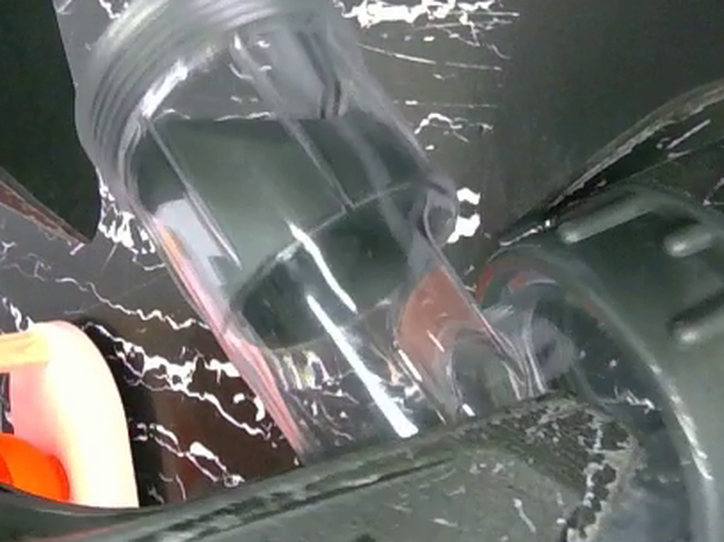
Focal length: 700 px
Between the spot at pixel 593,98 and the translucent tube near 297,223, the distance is 2in.
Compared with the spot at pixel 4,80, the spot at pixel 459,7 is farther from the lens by 9in.
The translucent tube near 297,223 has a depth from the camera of 4in.
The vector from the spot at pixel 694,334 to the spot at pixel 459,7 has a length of 11in.
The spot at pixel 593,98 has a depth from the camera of 4in.
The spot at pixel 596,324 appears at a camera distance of 4in.
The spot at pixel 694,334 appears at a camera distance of 4in.
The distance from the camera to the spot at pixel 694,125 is 4in.
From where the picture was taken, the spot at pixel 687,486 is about 4in away.
